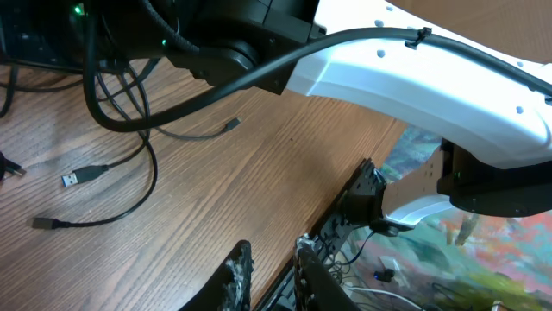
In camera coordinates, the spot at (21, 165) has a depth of 31 centimeters.
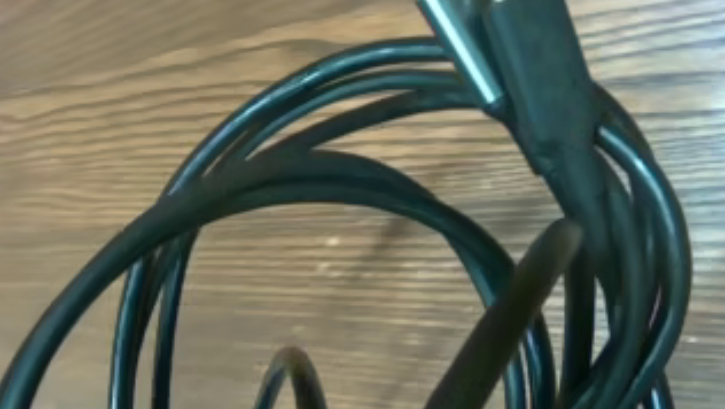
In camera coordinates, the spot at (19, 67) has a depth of 39 centimeters.
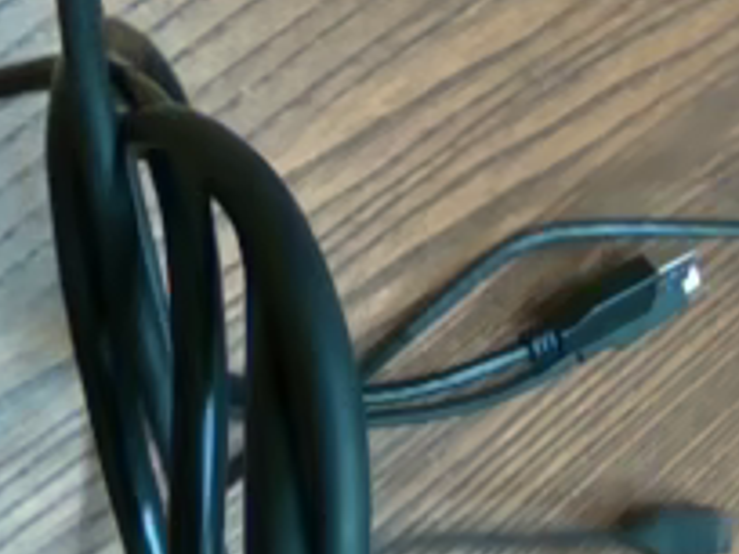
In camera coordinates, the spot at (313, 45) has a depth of 27 centimeters.
